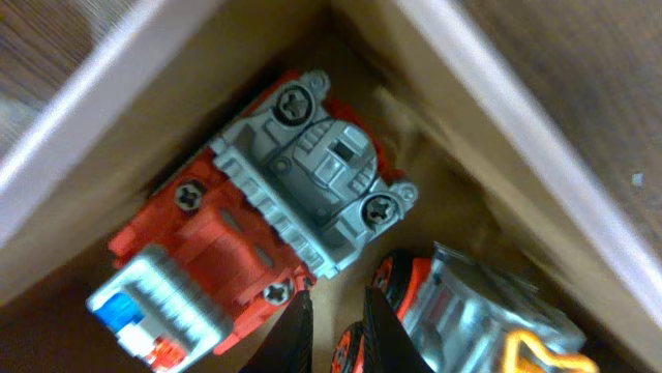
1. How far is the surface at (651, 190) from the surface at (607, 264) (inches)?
approx. 5.2 in
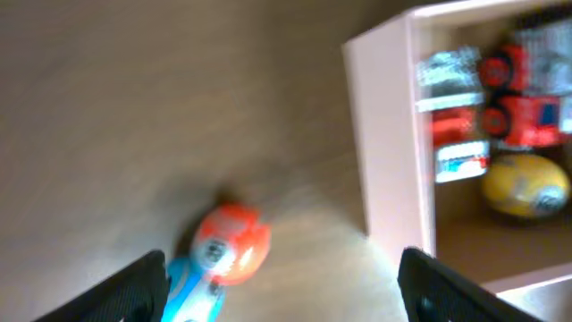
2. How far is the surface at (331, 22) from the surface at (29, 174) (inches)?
approx. 10.9 in
